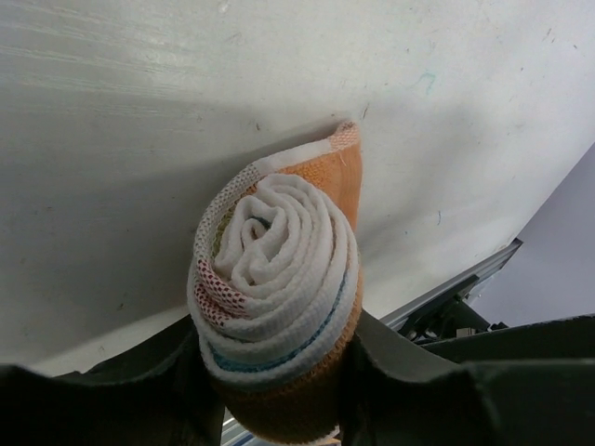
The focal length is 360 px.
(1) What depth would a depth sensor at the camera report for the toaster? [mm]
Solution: not in view
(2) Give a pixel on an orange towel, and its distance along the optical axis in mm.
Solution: (279, 269), 89 millimetres
